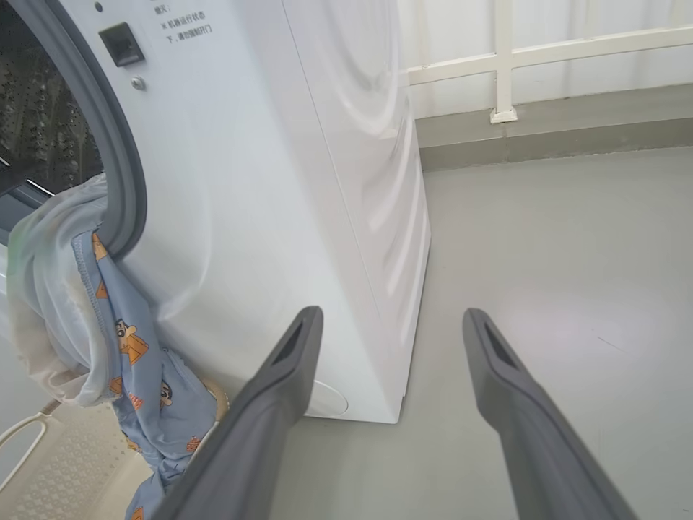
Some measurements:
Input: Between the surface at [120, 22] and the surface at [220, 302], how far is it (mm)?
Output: 222 mm.
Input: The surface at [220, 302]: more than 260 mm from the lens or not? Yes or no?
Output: Yes.
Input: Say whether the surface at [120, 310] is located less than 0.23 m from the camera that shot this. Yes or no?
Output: No.
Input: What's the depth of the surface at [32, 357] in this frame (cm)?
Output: 37.5 cm.
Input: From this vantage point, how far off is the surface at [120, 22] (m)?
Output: 0.215 m.
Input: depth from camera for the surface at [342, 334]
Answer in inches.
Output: 13.0 in.
